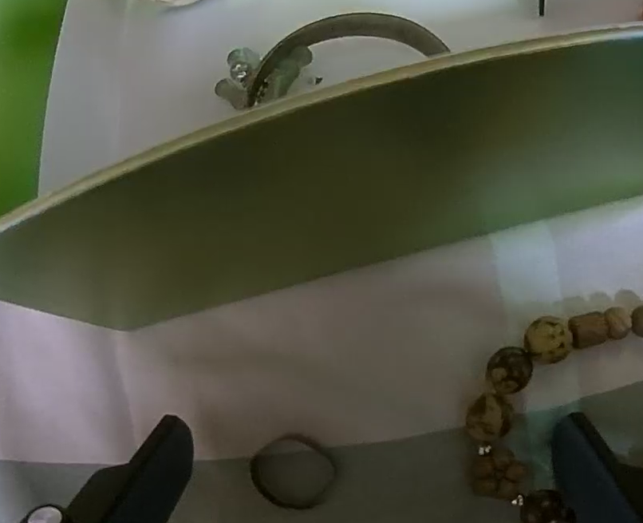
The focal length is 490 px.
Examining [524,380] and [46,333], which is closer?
[524,380]

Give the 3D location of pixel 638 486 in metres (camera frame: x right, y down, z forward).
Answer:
(0.057, 0.041, 0.069)

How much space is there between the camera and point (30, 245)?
72 mm

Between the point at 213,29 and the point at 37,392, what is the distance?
137mm

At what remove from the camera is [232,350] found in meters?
0.126

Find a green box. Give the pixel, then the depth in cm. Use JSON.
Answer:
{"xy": [371, 176], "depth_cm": 7.6}

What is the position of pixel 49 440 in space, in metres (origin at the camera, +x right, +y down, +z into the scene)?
(-0.089, 0.055, 0.132)

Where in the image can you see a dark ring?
(290, 471)

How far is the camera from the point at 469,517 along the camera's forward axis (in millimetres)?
101

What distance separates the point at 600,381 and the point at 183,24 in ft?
0.588

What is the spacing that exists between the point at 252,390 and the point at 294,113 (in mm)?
84

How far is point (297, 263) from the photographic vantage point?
109mm

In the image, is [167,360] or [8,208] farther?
[167,360]

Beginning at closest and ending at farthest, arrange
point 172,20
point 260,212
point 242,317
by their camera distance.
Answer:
point 260,212 → point 242,317 → point 172,20

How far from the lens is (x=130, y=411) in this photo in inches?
5.07

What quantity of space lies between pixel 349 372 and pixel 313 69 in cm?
9.1

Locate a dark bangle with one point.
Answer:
(356, 29)

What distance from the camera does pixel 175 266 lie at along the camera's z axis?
0.095 meters

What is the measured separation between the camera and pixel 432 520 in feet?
0.339

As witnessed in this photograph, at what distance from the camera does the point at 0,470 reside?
0.440ft

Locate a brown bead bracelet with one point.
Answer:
[601, 402]
